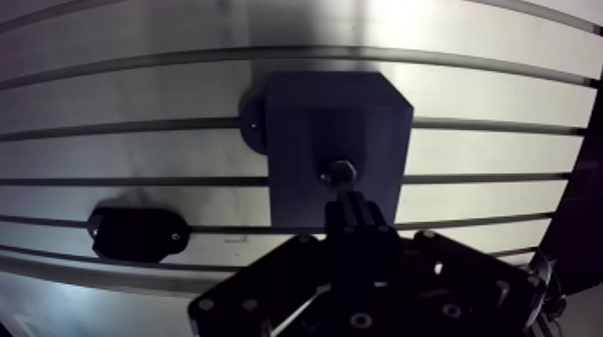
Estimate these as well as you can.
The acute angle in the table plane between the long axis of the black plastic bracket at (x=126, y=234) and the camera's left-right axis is 1°.
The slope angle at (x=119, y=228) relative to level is 43°.
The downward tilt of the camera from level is 59°.
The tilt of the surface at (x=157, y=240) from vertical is 66°.
